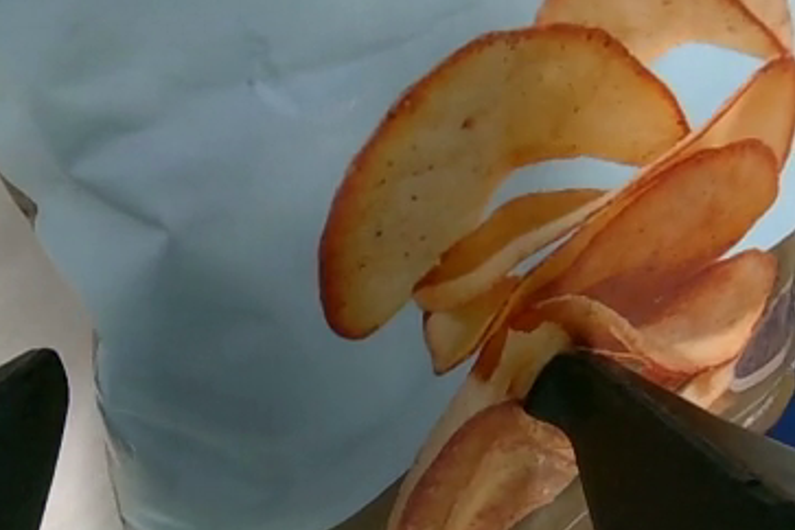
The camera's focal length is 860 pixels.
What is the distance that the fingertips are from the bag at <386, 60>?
Around 7 cm.
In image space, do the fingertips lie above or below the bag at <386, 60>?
Below.
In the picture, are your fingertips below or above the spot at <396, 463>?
Above.
